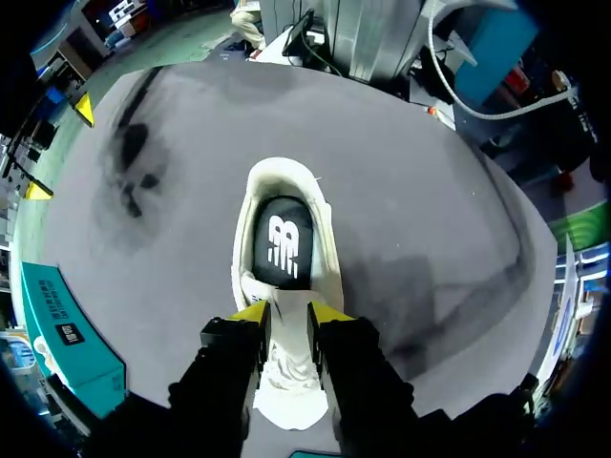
### the depth at the spot at (329,176)?
0.250 m

### which is nearer, the spot at (198,205) or the white tongue at (284,329)
the white tongue at (284,329)

### what depth is the spot at (144,154) at
0.264 m

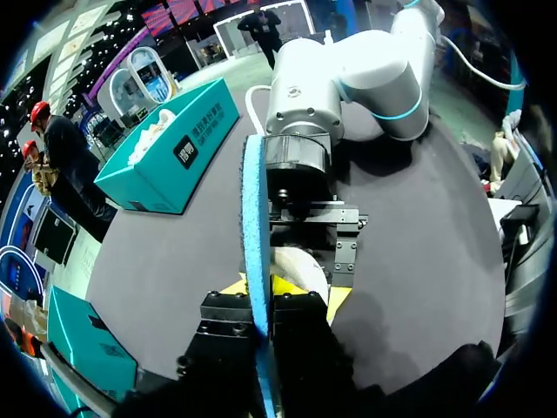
### the depth at the blue insole at (254,219)?
0.071 m

### which is nearer, the spot at (318,117) or the spot at (226,255)
the spot at (318,117)

### what depth is the spot at (328,195) at
0.155 m

